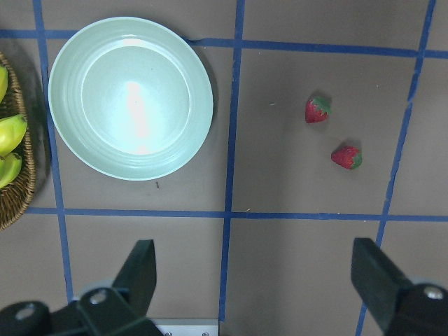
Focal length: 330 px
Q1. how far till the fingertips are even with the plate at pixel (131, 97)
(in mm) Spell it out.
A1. two hundred seventy-one millimetres

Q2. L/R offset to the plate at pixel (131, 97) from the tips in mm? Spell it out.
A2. left one hundred forty-two millimetres

